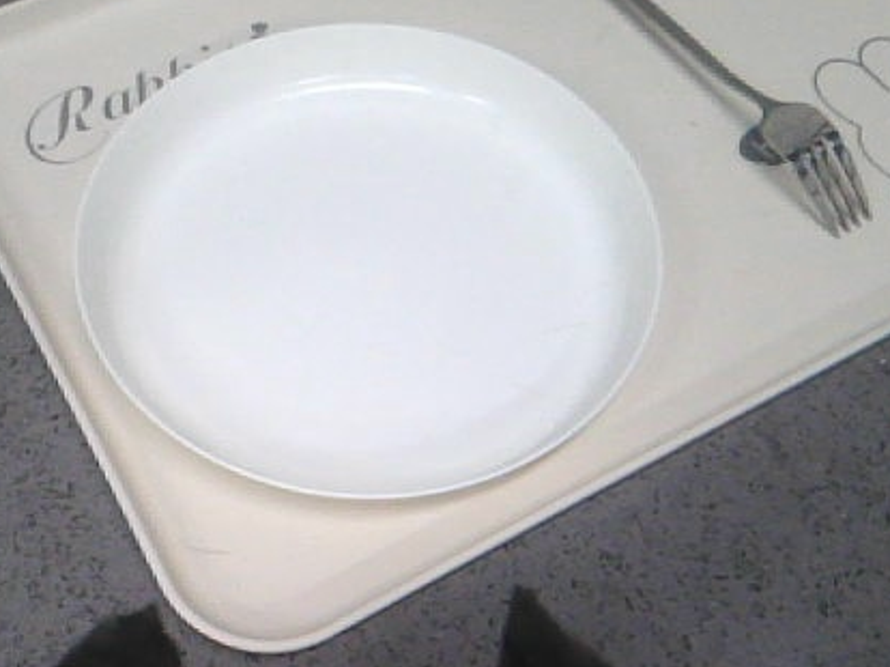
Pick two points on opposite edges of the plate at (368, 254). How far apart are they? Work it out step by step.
Physical span ~ 18.5 cm
Edges: (76, 261), (661, 261)
Apparent span = 661 - 76 = 585 px
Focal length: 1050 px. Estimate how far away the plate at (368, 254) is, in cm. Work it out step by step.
Distance = focal length * physical span / apparent span = 1050 * 18.5 / 585 = 33.2 cm
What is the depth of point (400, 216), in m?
0.360
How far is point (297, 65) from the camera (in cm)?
37.8
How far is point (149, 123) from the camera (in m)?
0.359
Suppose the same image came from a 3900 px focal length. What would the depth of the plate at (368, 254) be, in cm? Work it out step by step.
Distance = focal length * physical span / apparent span = 3900 * 18.5 / 585 = 123.3 cm
